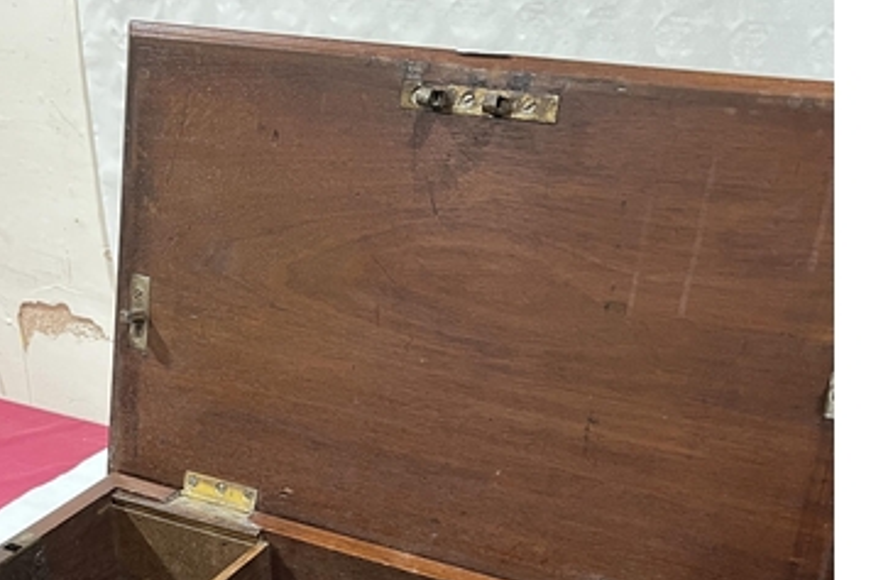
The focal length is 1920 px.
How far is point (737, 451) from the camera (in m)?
1.26
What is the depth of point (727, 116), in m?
1.20
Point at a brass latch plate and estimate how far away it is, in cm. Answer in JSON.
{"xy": [480, 101], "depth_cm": 126.1}
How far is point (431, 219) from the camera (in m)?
1.30
